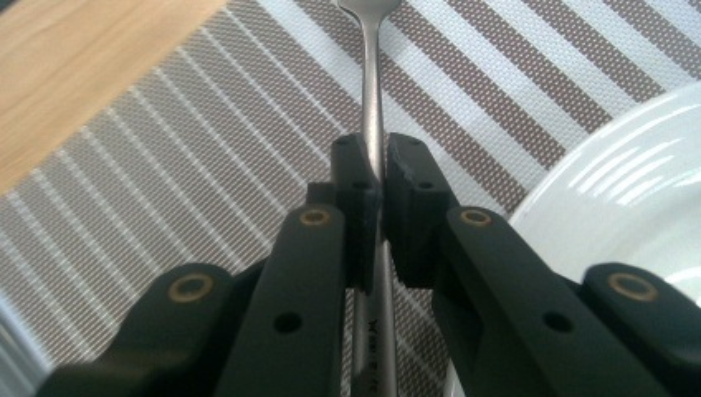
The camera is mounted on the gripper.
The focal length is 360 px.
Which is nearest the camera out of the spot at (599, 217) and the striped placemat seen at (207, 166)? spot at (599, 217)
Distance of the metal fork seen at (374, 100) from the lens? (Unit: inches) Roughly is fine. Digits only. 5
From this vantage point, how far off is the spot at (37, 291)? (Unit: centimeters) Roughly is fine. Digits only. 13
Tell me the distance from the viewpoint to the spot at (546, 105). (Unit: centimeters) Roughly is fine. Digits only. 14
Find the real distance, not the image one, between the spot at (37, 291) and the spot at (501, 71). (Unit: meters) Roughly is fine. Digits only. 0.19
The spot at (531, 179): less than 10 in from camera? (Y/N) Y
